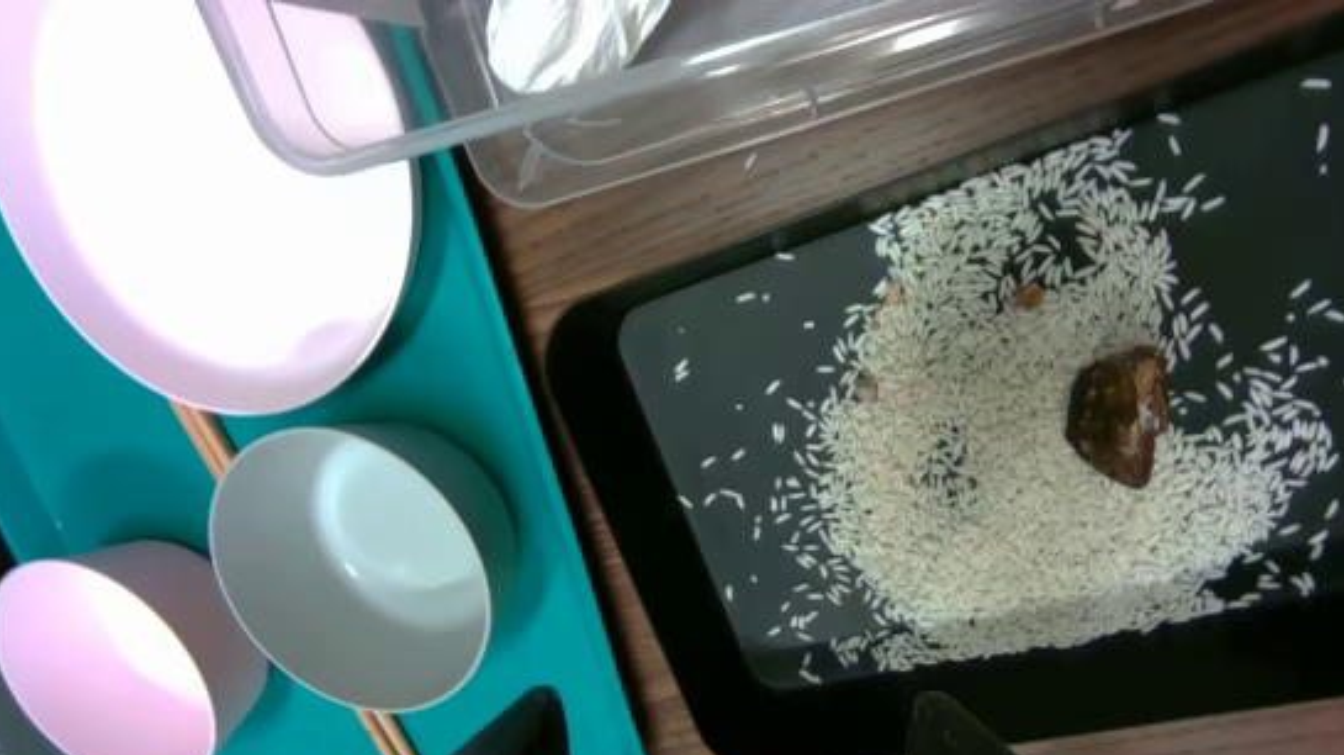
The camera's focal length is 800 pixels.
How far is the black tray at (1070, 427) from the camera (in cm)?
26.4
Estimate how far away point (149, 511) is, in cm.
37.9
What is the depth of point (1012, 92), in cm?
24.0
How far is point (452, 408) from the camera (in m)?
0.322
